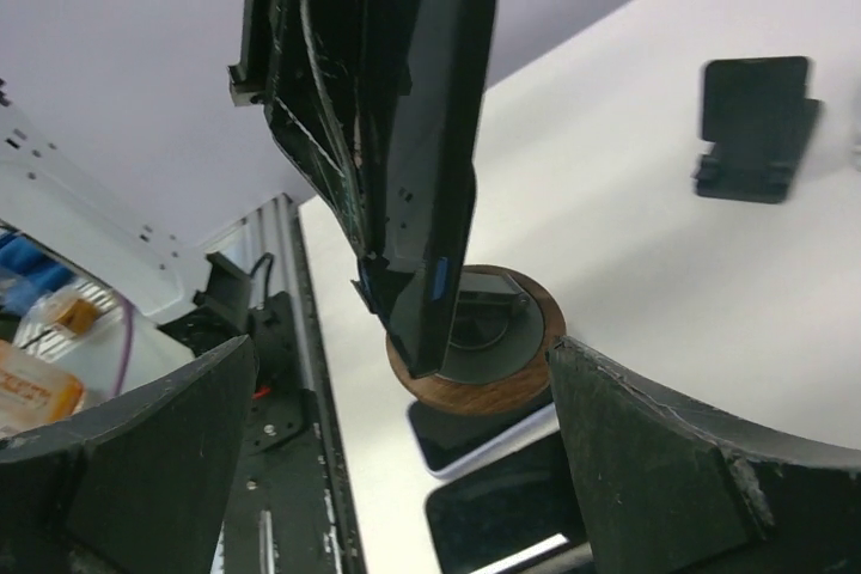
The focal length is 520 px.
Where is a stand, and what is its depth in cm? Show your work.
Pixel: (492, 377)
Edges: (425, 403), (544, 290)
Span in the image = √((544 − 425)² + (403 − 290)²) = 164 px
True span ≈ 8.6 cm
Depth = focal length × true span ÷ span in the image = 520 × 8.6 ÷ 164 = 27.3 cm
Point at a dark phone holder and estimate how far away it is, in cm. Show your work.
Pixel: (758, 110)
Edges: (753, 202), (764, 59)
Span in the image = √((764 − 753)² + (202 − 59)²) = 143 px
True span ≈ 11.0 cm
Depth = focal length × true span ÷ span in the image = 520 × 11.0 ÷ 143 = 40.0 cm
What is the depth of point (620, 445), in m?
0.10
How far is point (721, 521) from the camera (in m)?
0.07
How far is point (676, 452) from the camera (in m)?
0.08
